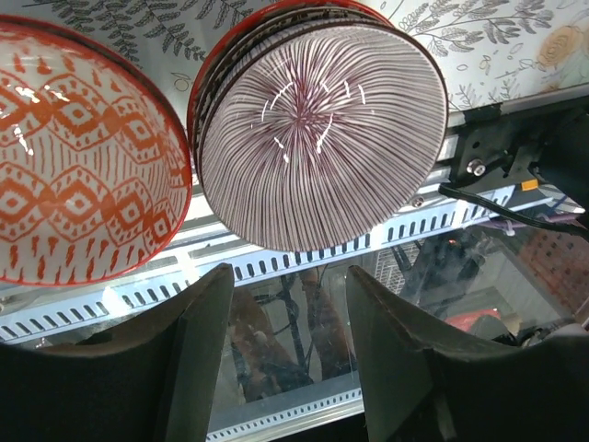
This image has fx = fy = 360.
Forward gap along the gripper's pointing direction between gripper tips and the red-patterned bowl @ (97, 177), in cm? A rough figure will do.
6 centimetres ahead.
If I wanted my jaws lined up with the red-patterned bowl @ (97, 177), how far would I slide sideways, in cm? A rough figure will do.
My estimate is 10 centimetres to the left.
